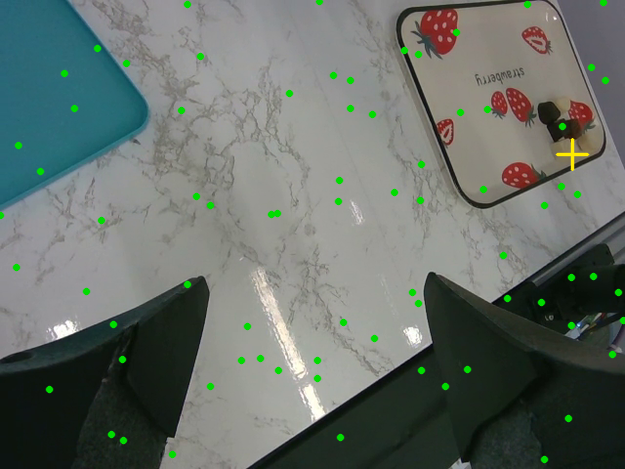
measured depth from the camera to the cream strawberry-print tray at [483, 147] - 50 centimetres.
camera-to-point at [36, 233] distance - 29 centimetres.
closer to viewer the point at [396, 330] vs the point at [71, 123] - The point at [71, 123].
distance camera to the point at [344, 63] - 43 centimetres.
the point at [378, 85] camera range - 45 centimetres.
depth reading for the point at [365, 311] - 40 centimetres.
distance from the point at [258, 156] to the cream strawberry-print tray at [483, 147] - 31 centimetres.
